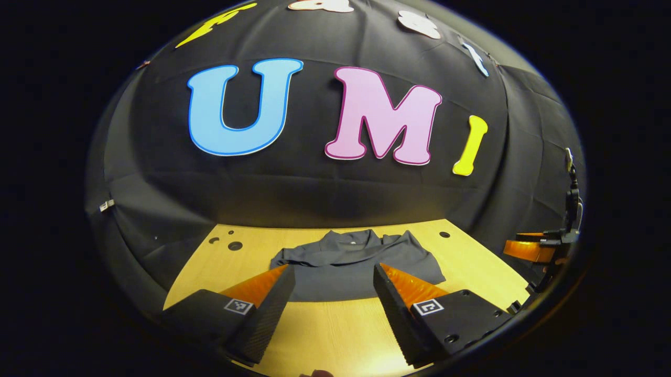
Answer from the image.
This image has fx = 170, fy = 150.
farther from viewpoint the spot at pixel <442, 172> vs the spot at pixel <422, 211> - the spot at pixel <422, 211>
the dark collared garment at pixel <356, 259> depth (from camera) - 464 millimetres
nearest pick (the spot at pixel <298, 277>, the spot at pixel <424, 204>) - the spot at pixel <298, 277>
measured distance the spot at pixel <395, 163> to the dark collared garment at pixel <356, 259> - 352 millimetres
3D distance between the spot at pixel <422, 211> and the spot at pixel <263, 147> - 640 millimetres
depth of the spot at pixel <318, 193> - 510 millimetres
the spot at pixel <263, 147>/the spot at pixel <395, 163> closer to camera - the spot at pixel <263, 147>
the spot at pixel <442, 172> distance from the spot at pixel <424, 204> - 165 millimetres
